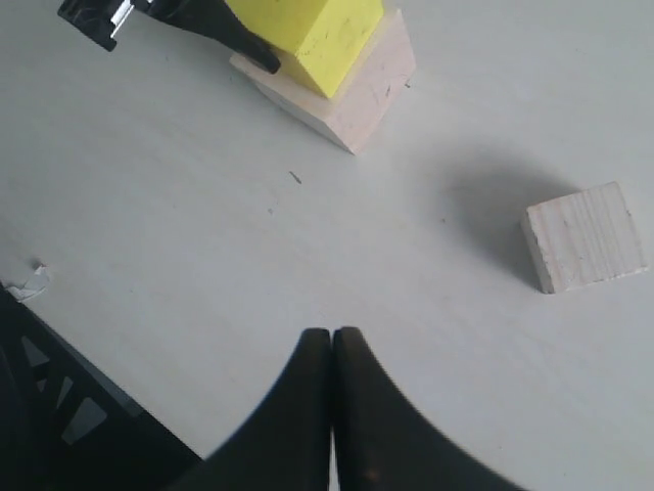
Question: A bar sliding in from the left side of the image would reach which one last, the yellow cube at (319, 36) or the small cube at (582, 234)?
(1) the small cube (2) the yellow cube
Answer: (1)

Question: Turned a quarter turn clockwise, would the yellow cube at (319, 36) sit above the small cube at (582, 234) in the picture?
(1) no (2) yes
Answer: (2)

